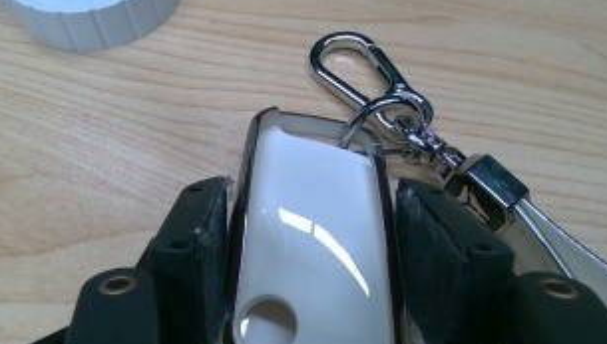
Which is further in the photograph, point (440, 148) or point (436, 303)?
point (440, 148)

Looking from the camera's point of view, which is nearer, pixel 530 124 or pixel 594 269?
pixel 594 269

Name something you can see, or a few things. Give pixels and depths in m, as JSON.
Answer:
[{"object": "grey strap", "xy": [572, 259], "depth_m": 0.099}, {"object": "silver clasp", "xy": [363, 70], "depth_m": 0.143}, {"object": "white key fob", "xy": [313, 249], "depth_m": 0.086}]

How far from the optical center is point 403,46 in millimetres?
149

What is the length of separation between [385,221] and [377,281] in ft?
0.046

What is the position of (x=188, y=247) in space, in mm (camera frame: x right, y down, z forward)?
(-19, 12, 68)

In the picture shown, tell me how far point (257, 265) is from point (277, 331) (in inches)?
0.51

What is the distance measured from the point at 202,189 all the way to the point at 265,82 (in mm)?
60

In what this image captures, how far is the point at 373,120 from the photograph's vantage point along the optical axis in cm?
13.2

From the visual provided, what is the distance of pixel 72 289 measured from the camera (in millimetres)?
102

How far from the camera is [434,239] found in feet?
0.255

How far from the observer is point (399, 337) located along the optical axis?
3.10 inches

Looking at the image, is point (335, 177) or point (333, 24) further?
point (333, 24)

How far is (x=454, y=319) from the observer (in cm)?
7.1

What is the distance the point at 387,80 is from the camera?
0.140 metres

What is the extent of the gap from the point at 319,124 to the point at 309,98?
0.031 metres

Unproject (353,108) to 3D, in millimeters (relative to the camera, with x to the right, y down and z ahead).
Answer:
(15, -19, 135)

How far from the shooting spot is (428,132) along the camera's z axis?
4.78 inches
